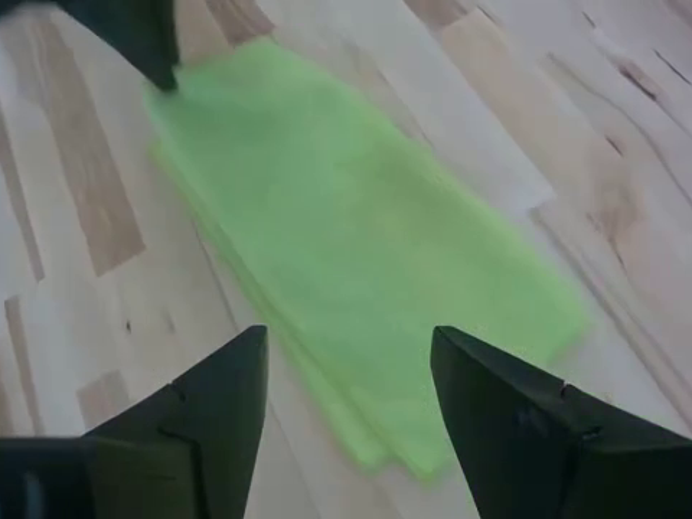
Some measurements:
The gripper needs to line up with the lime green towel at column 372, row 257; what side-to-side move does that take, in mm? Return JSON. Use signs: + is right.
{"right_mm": 32}

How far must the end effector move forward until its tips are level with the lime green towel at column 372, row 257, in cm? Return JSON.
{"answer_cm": 19.2}

